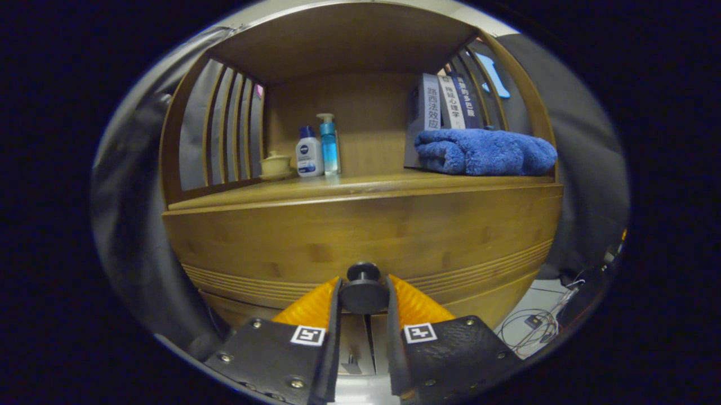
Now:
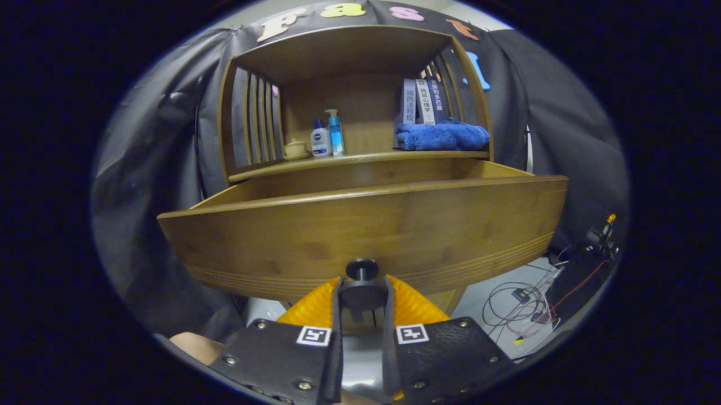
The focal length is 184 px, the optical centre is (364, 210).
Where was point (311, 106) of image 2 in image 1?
[302, 111]
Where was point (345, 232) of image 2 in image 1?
moved
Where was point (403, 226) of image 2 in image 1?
moved
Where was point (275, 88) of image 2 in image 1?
[259, 87]
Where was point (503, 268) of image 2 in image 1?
moved
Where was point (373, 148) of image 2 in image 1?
[378, 167]
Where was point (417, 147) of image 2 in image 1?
[469, 169]
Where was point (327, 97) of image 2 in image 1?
[322, 100]
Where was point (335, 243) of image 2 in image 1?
moved
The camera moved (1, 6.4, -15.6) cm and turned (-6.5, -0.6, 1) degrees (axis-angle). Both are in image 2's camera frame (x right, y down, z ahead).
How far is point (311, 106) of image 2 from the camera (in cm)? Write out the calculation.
In image 1: (302, 111)
Lens distortion: too large to triangulate
Depth by eye ≈ 55.0 cm
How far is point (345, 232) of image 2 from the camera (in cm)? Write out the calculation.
In image 1: it moved, so can't triangulate
Depth by eye ≈ 14.7 cm
